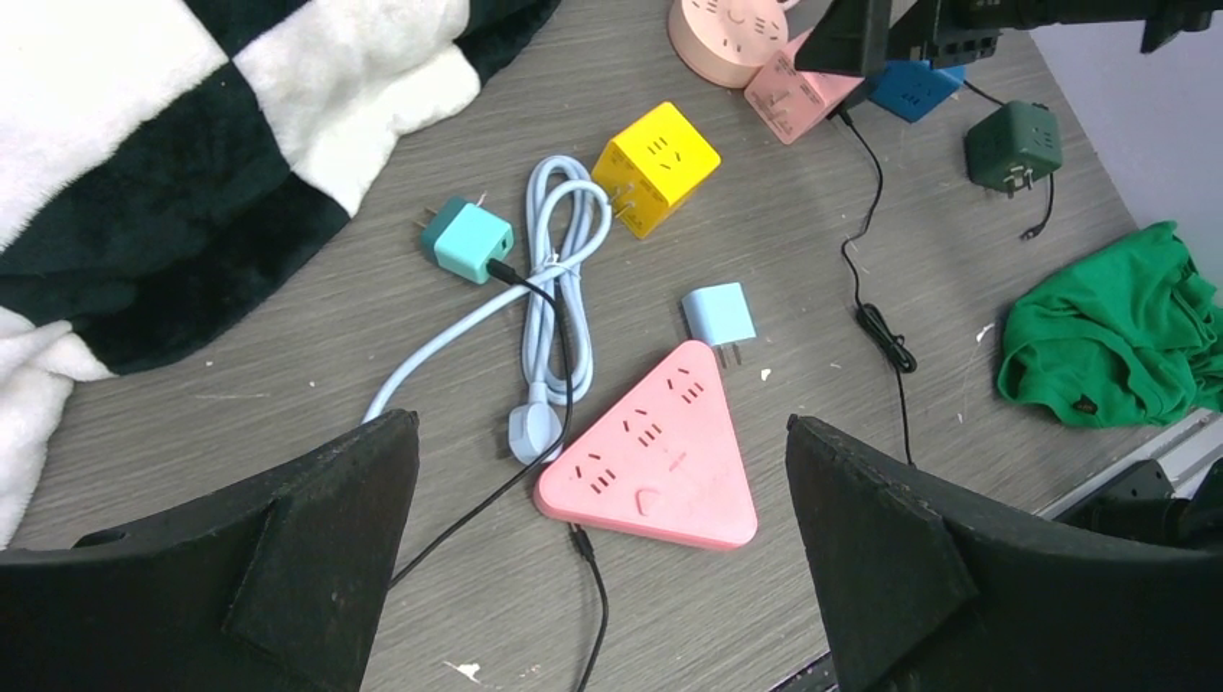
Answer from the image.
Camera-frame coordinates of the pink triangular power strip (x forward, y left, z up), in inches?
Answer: (14.8, -0.9, -3.1)
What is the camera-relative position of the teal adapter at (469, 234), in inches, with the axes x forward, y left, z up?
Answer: (15.3, 3.5, 2.8)
